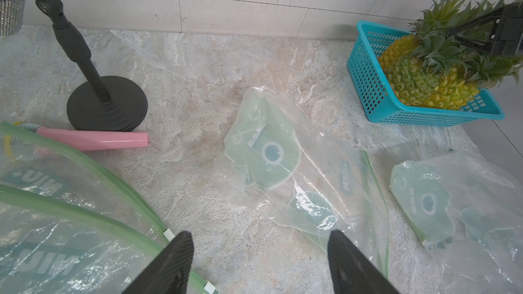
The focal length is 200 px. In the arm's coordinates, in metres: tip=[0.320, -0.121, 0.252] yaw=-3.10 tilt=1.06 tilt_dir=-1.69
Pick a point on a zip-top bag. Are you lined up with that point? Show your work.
Zip-top bag: at (60, 214)
Going straight down, the gripper lands at: (218, 253)
Offset right in the image ≈ -0.153 m
Offset up in the image ≈ 0.025 m
Image right, in the arm's axes = (cos(yaw), sin(yaw)) = (cos(-3.10), sin(-3.10)) = (-0.999, -0.042)
Image up, in the arm's axes = (-sin(yaw), cos(yaw)) = (0.042, -0.999)
Move = offset right × image right + offset up × image up = -0.153 × (-0.999, -0.042) + 0.025 × (0.042, -0.999) = (0.154, -0.019) m
Target = tip + move = (0.320, -0.121) + (0.154, -0.019) = (0.474, -0.140) m
Distance to move = √(0.154² + (-0.019)²) = 0.155 m
Lined up (within 0.02 m)? 0.155 ≥ 0.02, so no
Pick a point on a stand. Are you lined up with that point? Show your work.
Stand: at (73, 43)
Going straight down, the gripper lands at: (218, 253)
Offset right in the image ≈ -0.201 m
Offset up in the image ≈ 0.194 m
Image right, in the arm's axes = (cos(yaw), sin(yaw)) = (cos(-3.10), sin(-3.10)) = (-0.999, -0.042)
Image up, in the arm's axes = (-sin(yaw), cos(yaw)) = (0.042, -0.999)
Move = offset right × image right + offset up × image up = -0.201 × (-0.999, -0.042) + 0.194 × (0.042, -0.999) = (0.209, -0.185) m
Target = tip + move = (0.320, -0.121) + (0.209, -0.185) = (0.529, -0.306) m
Distance to move = √(0.209² + (-0.185)²) = 0.279 m
Lined up (within 0.02 m)? 0.279 ≥ 0.02, so no
